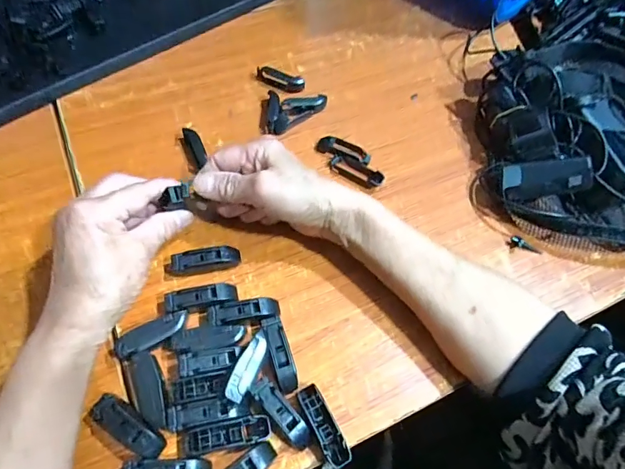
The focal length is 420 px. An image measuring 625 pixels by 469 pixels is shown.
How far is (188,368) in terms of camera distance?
30.1 centimetres

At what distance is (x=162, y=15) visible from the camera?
1.680 ft

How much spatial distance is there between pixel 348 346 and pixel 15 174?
1.148 ft

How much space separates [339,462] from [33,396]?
0.20 metres

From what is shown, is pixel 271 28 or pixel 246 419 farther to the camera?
pixel 271 28

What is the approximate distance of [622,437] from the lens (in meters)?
0.23

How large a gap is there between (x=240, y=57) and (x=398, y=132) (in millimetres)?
214

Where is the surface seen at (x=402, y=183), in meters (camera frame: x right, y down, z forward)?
(0.091, -0.052, 0.423)

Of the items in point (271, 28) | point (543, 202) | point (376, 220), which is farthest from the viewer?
point (271, 28)

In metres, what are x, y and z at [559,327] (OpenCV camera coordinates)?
(0.176, 0.066, 0.298)

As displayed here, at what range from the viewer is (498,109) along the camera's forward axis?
442 millimetres

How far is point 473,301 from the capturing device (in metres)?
0.30

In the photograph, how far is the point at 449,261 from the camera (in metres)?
0.32

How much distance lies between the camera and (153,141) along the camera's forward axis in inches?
16.82

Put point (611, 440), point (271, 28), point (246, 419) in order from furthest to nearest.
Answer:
point (271, 28) > point (246, 419) > point (611, 440)

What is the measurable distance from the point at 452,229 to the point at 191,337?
0.835ft

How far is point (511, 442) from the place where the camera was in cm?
29.9

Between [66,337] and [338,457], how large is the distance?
7.75 inches

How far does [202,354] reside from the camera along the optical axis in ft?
1.01

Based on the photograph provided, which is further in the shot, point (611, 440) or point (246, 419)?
point (246, 419)

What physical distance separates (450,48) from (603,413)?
451 mm

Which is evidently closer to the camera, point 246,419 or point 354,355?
point 246,419

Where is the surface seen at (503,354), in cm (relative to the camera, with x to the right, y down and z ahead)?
(13.4, 8.4, 29.3)
